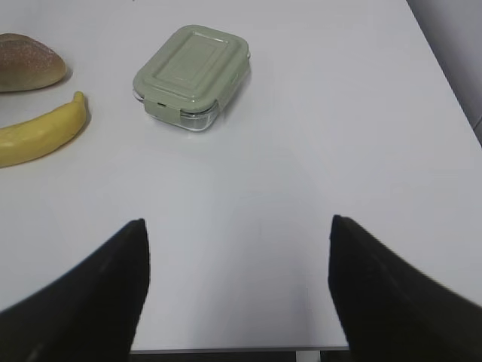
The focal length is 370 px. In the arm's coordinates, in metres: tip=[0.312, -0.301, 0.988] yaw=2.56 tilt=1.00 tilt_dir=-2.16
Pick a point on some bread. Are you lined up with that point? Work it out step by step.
Bread: at (27, 62)
Where the gripper would land if lowered straight down: (229, 345)
Error right in the image ≈ -0.243 m
Error up in the image ≈ 0.307 m
Image right, in the arm's axes = (cos(yaw), sin(yaw)) = (cos(2.56), sin(2.56)) = (-0.836, 0.549)
Image up, in the arm's axes = (-sin(yaw), cos(yaw)) = (-0.549, -0.836)
Move = error right * image right + error up * image up = -0.243 * (-0.836, 0.549) + 0.307 * (-0.549, -0.836) = (0.035, -0.390) m
Goal = tip + move = (0.312, -0.301) + (0.035, -0.390) = (0.347, -0.691) m
Distance to move = sqrt(0.035^2 + (-0.390)^2) = 0.392 m
Lined up (within 0.02 m)? 0.392 >= 0.02, so no
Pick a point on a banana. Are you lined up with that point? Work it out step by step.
Banana: at (37, 132)
Where the gripper would land if lowered straight down: (229, 345)
Error right in the image ≈ -0.206 m
Error up in the image ≈ 0.208 m
Image right, in the arm's axes = (cos(yaw), sin(yaw)) = (cos(2.56), sin(2.56)) = (-0.836, 0.549)
Image up, in the arm's axes = (-sin(yaw), cos(yaw)) = (-0.549, -0.836)
Move = error right * image right + error up * image up = -0.206 * (-0.836, 0.549) + 0.208 * (-0.549, -0.836) = (0.058, -0.287) m
Goal = tip + move = (0.312, -0.301) + (0.058, -0.287) = (0.370, -0.588) m
Distance to move = sqrt(0.058^2 + (-0.287)^2) = 0.293 m
Lined up (within 0.02 m)? 0.293 >= 0.02, so no
